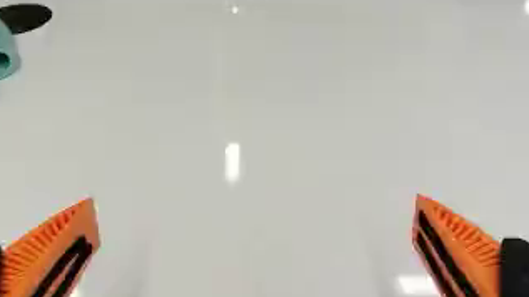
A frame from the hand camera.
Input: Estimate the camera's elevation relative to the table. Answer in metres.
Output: 0.241 metres
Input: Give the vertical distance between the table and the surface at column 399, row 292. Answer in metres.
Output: 0.000 metres
